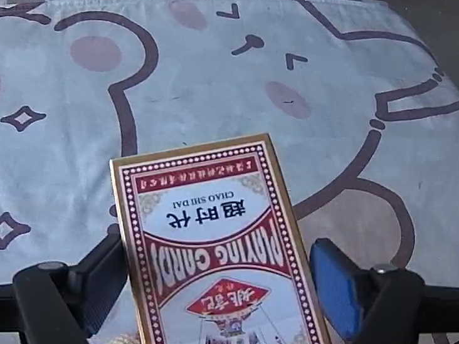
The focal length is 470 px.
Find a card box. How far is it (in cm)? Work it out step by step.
Position in the image: (221, 262)
Opposite edges: (131, 281), (302, 249)
Size in pixels = √((302 - 131)² + (281 - 249)²) = 174 px
Actual size ≈ 5.3 cm
Depth = focal length · actual size / size in pixels = 470 · 5.3 / 174 = 14.3 cm
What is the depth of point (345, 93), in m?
0.41
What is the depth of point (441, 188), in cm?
35.2
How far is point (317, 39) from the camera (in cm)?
45.3
